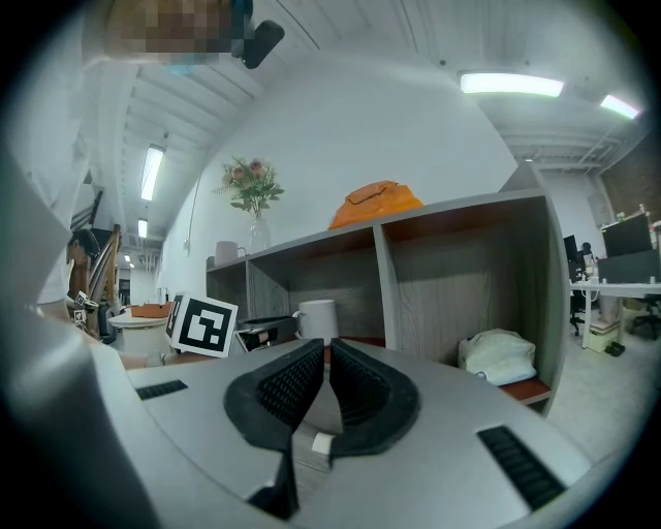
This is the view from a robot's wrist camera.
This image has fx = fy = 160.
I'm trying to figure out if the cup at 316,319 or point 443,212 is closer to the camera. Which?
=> Point 443,212.
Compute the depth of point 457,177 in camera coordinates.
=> Approx. 263 mm.
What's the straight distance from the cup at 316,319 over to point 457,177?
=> Approx. 432 mm.
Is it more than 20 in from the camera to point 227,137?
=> Yes.
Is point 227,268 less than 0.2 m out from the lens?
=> No.
